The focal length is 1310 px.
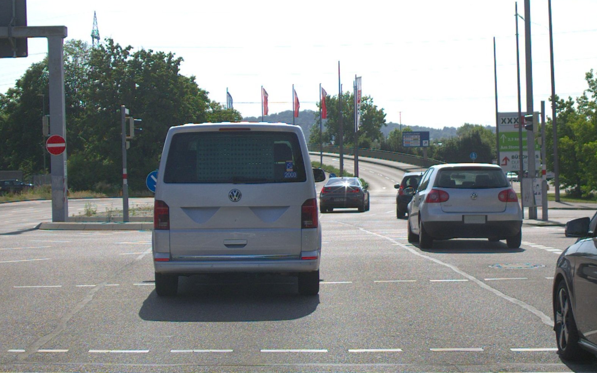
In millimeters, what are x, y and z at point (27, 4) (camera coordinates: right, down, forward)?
(-8177, -5484, 39427)

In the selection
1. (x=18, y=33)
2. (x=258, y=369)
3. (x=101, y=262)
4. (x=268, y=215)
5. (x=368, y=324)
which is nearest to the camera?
(x=258, y=369)

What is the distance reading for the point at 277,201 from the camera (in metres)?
13.5

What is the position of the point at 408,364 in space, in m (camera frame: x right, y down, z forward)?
(0.85, 1.36, 10.04)

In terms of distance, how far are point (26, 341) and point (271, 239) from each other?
10.7ft

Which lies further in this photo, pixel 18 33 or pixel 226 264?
pixel 18 33

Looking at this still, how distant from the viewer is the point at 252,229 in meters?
13.5

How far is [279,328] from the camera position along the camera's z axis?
473 inches

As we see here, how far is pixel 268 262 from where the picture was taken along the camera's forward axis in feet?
44.3

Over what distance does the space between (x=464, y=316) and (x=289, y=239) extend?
199 cm

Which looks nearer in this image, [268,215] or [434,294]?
[268,215]

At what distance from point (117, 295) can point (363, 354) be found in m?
5.21

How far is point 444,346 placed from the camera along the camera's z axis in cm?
1082

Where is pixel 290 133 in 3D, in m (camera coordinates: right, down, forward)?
(-0.08, -0.55, 13.67)

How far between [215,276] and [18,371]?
4033mm

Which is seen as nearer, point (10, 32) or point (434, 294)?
point (434, 294)

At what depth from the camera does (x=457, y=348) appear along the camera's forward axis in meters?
10.7

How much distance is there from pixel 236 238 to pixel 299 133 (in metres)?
1.29

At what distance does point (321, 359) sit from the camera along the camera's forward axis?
33.1ft

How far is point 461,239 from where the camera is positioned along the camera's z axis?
70.5 feet

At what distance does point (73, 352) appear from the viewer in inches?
410

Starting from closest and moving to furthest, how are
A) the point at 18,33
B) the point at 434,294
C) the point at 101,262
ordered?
the point at 434,294 < the point at 101,262 < the point at 18,33

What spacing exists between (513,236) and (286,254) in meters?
8.85
